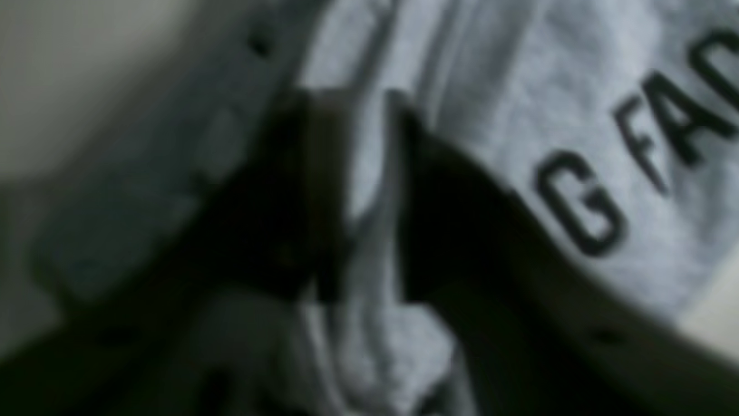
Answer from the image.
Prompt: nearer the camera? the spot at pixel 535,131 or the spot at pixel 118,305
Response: In the comparison between the spot at pixel 535,131 and the spot at pixel 118,305, the closer to the camera is the spot at pixel 118,305.

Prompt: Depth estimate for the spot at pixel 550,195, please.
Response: Seen from the camera, the spot at pixel 550,195 lies at a depth of 15.6 cm.

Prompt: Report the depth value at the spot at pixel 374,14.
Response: The z-distance from the camera to the spot at pixel 374,14 is 13.7 cm.

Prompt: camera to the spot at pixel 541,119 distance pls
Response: Along the camera's viewing axis, the spot at pixel 541,119 is 15.1 cm out.

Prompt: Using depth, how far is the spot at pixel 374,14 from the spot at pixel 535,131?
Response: From the spot at pixel 374,14 to the spot at pixel 535,131 it is 6.0 cm.

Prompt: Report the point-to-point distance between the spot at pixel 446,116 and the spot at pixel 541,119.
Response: In the real scene, the spot at pixel 446,116 and the spot at pixel 541,119 are separated by 3.2 cm, point to point.

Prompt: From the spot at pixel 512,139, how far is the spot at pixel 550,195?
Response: As the crow flies, the spot at pixel 512,139 to the spot at pixel 550,195 is 2.4 cm.

